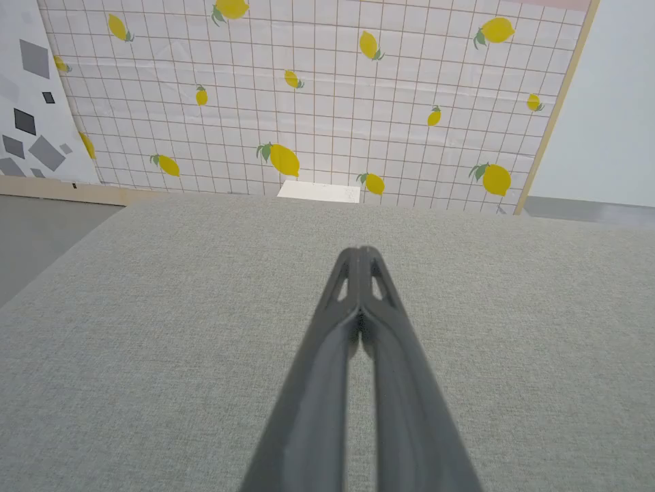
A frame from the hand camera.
What's the distance from my viewpoint to pixel (44, 310) (centimeters)? Tell me briefly.
The camera sees pixel (44, 310) at a depth of 28.6 centimetres.
How much distance separates the camera from pixel (583, 374) (centimeters)? Tell me briefly.
The distance between the lens and pixel (583, 374) is 22.5 centimetres.
I'd like the distance from the camera to pixel (272, 183). Answer in centimeters. Answer in a sentence.
The distance between the camera and pixel (272, 183) comes out to 98.1 centimetres.
Depth to pixel (578, 165), please. Answer in centimeters. Tell me briefly.
From the lens, pixel (578, 165) is about 101.7 centimetres away.
Need depth of pixel (336, 81) from the camera. Answer in centimeters. Tell me briefly.
Along the camera's viewing axis, pixel (336, 81) is 79.0 centimetres out.
Any idea how far pixel (159, 291) is from pixel (583, 374) (centimeters)? Answer in a sentence.
The segment joining pixel (159, 291) and pixel (583, 374) has a length of 34.0 centimetres.
What's the camera depth reading for pixel (346, 128) (centimeters)? Tell me briefly.
The range from the camera to pixel (346, 128) is 85.7 centimetres.
